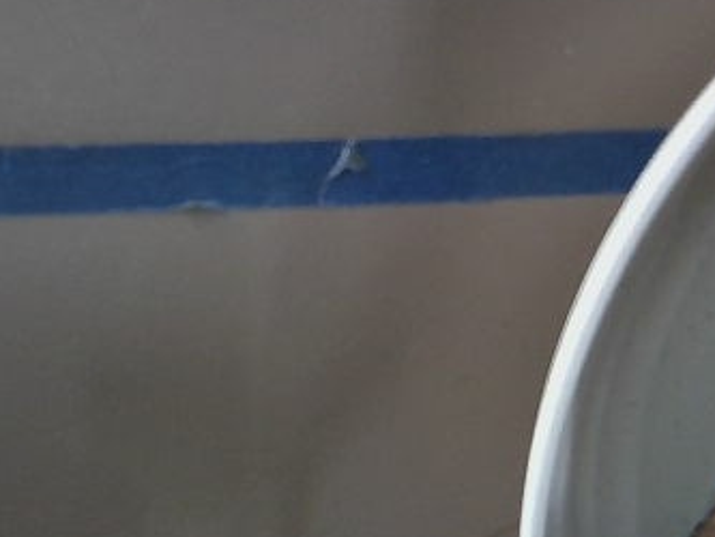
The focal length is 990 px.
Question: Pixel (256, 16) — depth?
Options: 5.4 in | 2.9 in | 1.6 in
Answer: 5.4 in

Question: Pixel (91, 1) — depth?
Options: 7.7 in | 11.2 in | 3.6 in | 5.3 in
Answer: 5.3 in

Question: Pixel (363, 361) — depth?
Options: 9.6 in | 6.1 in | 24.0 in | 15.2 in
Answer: 6.1 in

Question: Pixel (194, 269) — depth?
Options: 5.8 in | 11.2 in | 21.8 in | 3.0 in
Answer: 5.8 in

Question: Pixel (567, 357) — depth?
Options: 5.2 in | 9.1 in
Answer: 5.2 in

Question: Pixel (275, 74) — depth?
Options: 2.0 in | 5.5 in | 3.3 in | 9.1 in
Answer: 5.5 in

